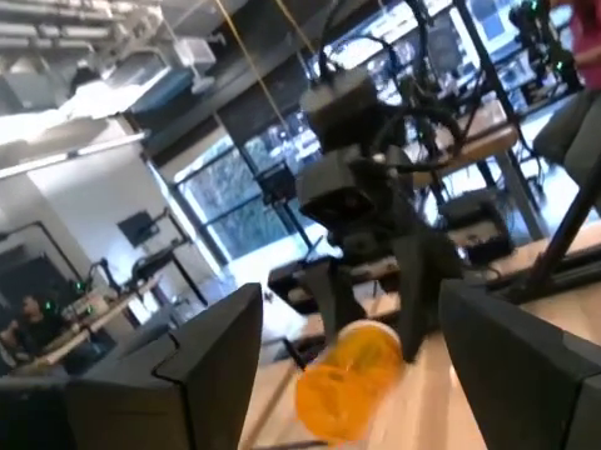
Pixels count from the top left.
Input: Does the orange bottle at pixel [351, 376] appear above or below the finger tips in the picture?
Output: Below.
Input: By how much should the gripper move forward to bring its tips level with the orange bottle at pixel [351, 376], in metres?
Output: Approximately 0.061 m.
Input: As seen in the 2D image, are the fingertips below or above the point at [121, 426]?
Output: Above.
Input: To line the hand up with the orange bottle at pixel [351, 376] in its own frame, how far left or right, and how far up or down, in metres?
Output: Right by 0.008 m, then down by 0.077 m.
